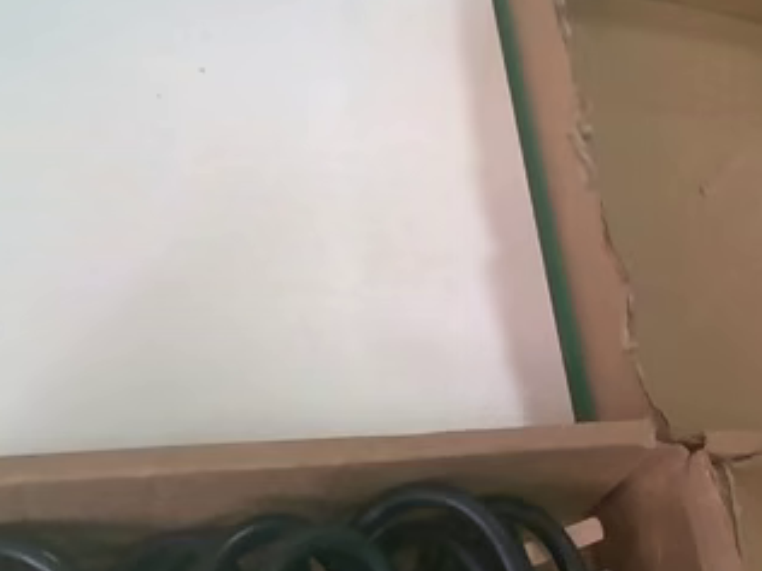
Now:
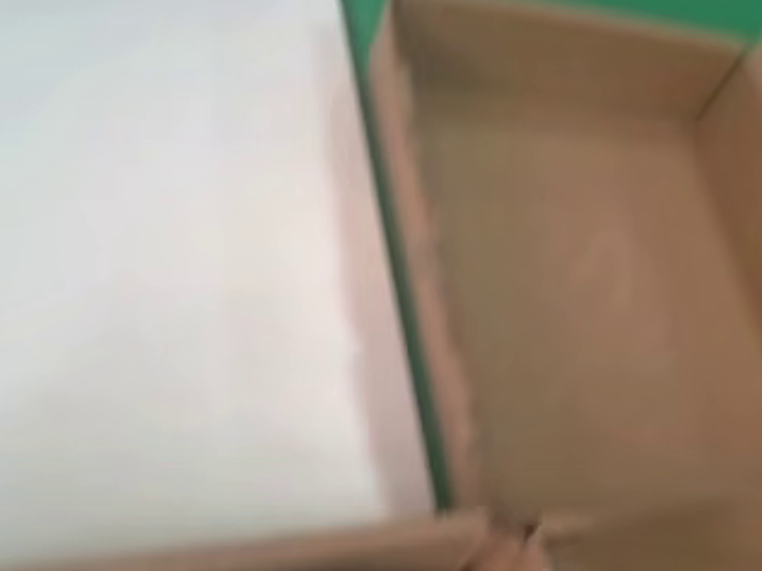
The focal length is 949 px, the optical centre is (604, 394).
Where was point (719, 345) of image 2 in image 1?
out of view
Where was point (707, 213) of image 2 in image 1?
out of view
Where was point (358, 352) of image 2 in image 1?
[493, 253]
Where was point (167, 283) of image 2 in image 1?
[296, 166]
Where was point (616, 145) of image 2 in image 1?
[757, 56]
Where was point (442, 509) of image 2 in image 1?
[581, 425]
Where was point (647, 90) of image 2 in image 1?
out of view
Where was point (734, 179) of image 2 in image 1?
out of view
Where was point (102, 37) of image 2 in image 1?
out of view
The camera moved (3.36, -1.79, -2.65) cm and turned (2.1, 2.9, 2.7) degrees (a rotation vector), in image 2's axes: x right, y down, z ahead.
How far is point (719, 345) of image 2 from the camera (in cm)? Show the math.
Match in image 1: out of view, so can't triangulate
Estimated depth ≈ 41.4 cm
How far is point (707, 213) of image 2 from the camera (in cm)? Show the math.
Match in image 1: out of view, so can't triangulate
Estimated depth ≈ 45.4 cm
